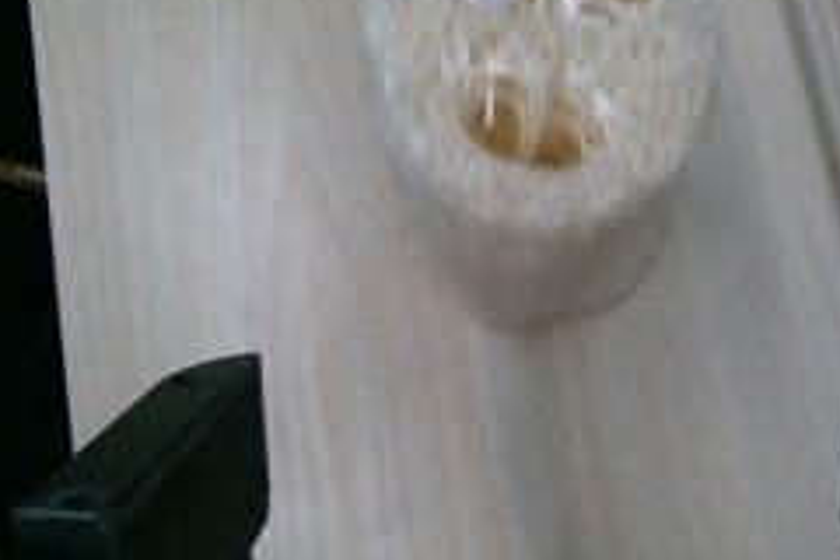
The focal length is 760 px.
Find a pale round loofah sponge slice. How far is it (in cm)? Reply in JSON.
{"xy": [540, 40], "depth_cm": 12.0}
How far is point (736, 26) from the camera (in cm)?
20.3
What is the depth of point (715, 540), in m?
0.182
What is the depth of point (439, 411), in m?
0.191
